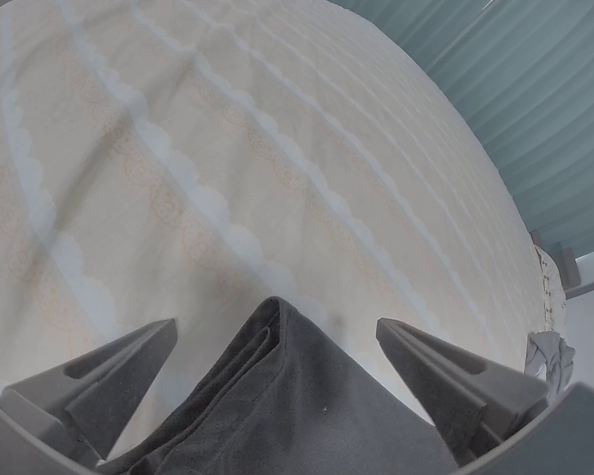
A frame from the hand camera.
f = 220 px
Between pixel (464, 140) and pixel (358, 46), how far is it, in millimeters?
448 mm
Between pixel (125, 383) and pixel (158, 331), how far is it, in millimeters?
26 mm
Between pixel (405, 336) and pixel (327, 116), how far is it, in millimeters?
198 mm
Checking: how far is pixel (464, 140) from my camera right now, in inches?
22.0 in
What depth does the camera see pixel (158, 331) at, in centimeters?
7.4 cm
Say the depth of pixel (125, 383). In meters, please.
0.050 m
